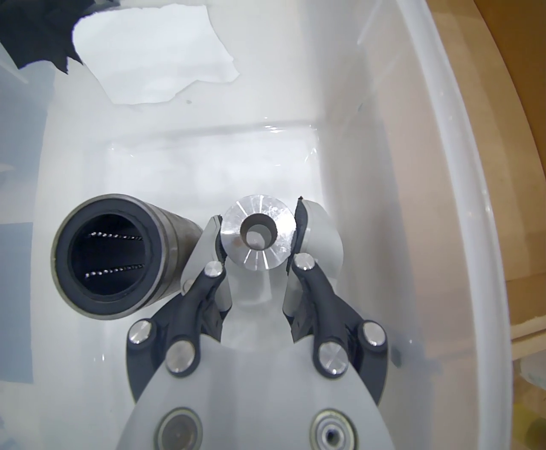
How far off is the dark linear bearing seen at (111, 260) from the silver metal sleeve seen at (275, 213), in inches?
Around 3.4 in, point to point.
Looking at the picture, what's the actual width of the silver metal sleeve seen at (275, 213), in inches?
Around 1.4 in across.
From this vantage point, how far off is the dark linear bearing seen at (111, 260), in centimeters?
The depth is 10.2 cm.
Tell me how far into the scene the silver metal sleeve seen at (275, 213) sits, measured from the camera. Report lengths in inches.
Estimated at 4.1 in.
